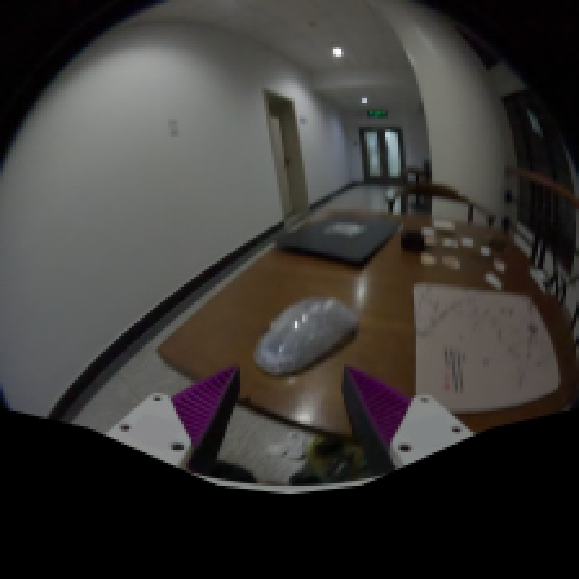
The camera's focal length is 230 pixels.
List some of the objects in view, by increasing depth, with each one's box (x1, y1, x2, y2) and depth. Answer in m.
1. clear plastic package: [253, 297, 359, 375]; 0.231 m
2. small white card: [442, 256, 460, 269]; 0.357 m
3. small white card: [421, 253, 437, 266]; 0.377 m
4. small black box: [401, 230, 426, 251]; 0.406 m
5. black laptop: [277, 217, 401, 266]; 0.458 m
6. wooden chair: [398, 184, 496, 227]; 1.110 m

